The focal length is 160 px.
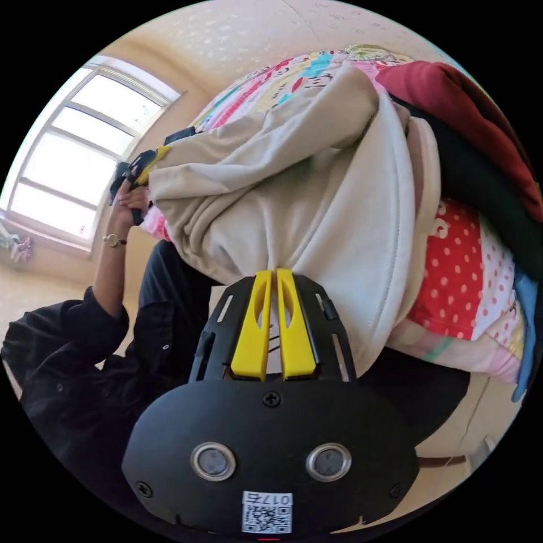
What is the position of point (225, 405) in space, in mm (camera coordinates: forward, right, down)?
(41, -15, 43)

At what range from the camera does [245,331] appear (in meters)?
0.07

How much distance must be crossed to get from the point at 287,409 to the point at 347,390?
2.3cm

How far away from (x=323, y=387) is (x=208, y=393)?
0.04 meters

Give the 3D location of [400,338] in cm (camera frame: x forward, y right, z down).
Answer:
(8.4, 9.2, 4.4)

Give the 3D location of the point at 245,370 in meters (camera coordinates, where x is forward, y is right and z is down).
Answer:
(0.058, -0.011, 0.039)

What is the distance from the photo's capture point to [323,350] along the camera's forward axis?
0.211 ft

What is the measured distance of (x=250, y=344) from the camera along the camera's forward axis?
6.8 cm

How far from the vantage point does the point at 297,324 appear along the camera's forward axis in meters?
0.08

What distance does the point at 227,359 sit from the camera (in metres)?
0.06

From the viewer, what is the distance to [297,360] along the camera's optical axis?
6.2cm

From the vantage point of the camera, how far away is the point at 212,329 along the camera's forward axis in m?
0.07

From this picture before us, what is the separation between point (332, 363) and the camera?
59mm

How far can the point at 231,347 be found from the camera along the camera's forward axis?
6.6cm
